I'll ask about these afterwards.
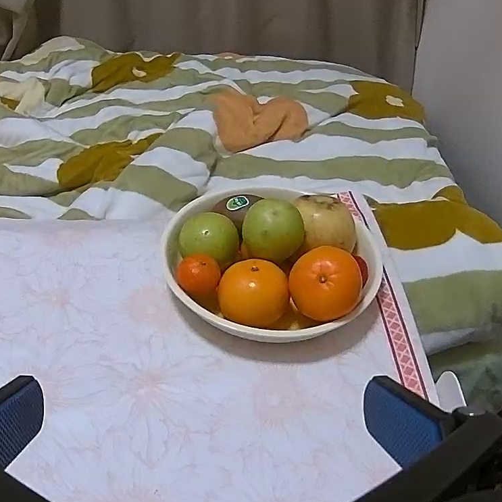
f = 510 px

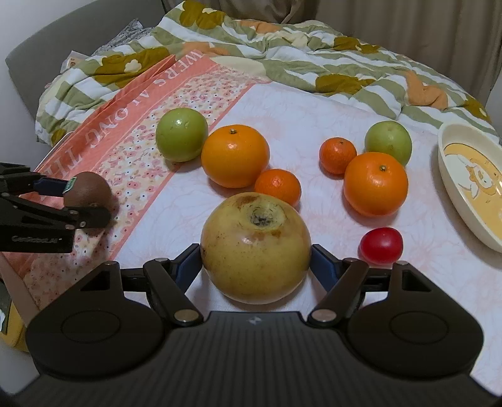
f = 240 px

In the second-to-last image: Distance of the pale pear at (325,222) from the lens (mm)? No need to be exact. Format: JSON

{"value_mm": 436}

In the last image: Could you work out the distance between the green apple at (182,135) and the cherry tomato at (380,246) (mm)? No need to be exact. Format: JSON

{"value_mm": 193}

